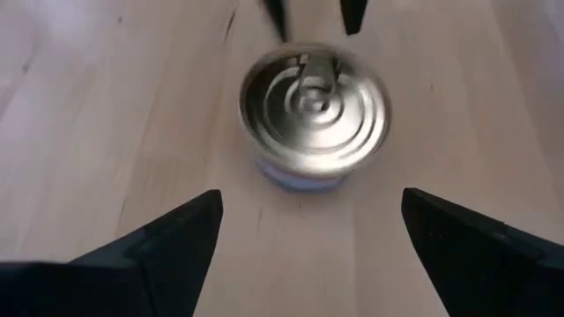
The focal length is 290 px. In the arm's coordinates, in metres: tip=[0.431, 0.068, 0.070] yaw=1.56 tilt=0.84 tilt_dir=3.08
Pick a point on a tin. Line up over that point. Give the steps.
Tin: pixel (314, 106)
Going straight down, the gripper lands at: (293, 241)
Gap right in the image ≈ 0.008 m
Gap up in the image ≈ 0.063 m
Image right, in the arm's axes = (cos(yaw), sin(yaw)) = (cos(1.56), sin(1.56)) = (0.011, 1.000)
Image up, in the arm's axes = (-sin(yaw), cos(yaw)) = (-1.000, 0.011)
Move = gap right × image right + gap up × image up = 0.008 × (0.011, 1.000) + 0.063 × (-1.000, 0.011) = (-0.063, 0.009) m
New position = tip + move = (0.431, 0.068) + (-0.063, 0.009) = (0.368, 0.077) m
Distance to move = √((-0.063)² + 0.009²) = 0.064 m
Lined up before moving (within 0.02 m)? 0.064 ≥ 0.02, so no
